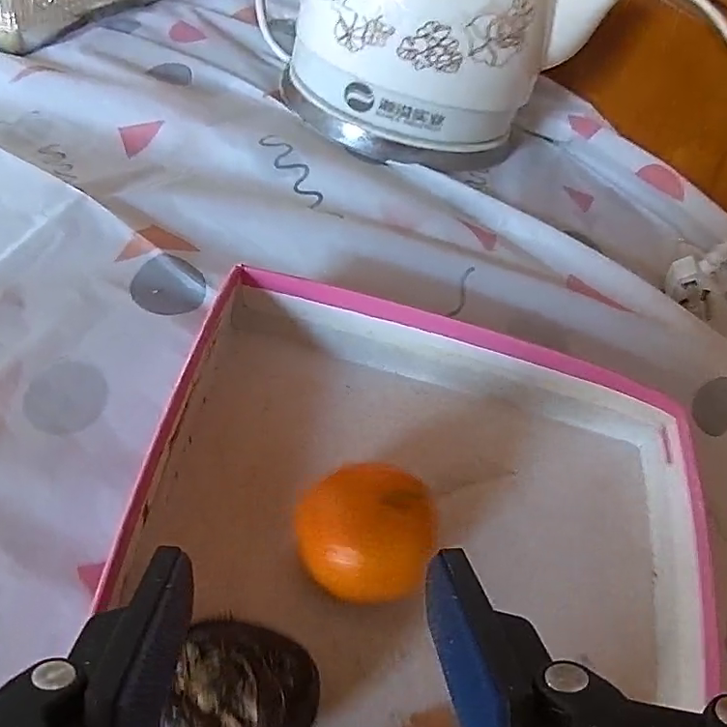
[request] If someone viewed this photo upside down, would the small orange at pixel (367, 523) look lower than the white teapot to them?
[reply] No
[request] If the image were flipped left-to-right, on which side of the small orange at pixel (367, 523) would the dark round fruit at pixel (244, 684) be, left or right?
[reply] Right
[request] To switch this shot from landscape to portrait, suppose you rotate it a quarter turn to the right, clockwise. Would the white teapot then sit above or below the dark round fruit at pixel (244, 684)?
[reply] Below
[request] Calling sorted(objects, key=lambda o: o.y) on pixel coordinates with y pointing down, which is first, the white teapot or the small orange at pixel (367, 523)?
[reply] The white teapot
